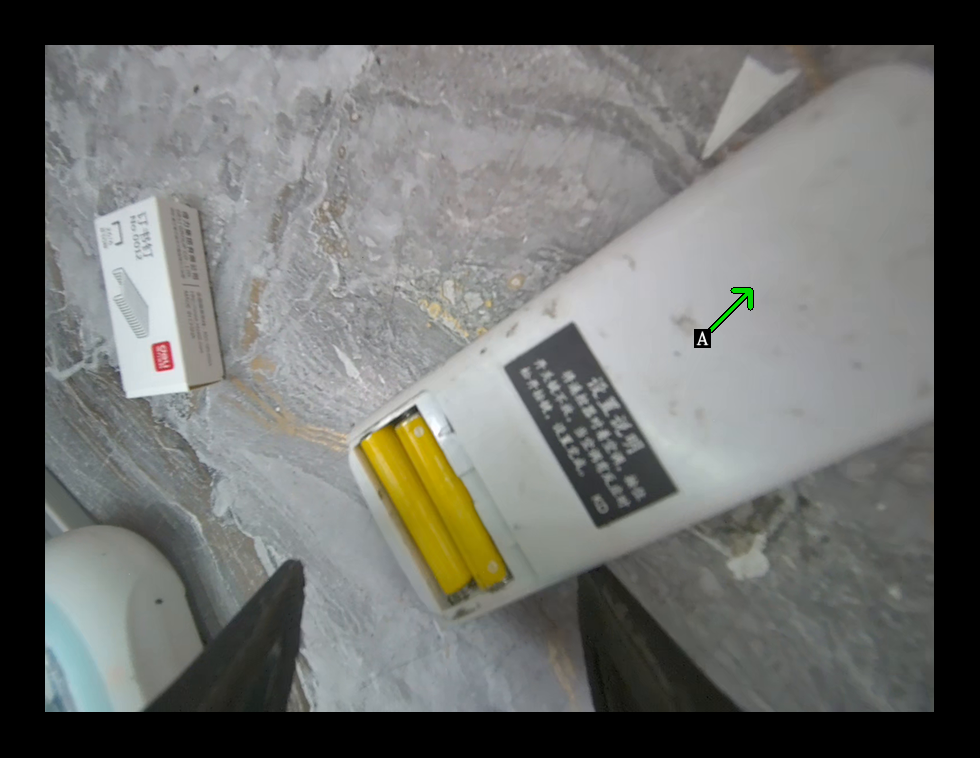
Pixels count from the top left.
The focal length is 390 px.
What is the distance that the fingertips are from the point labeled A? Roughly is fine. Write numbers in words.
nine centimetres
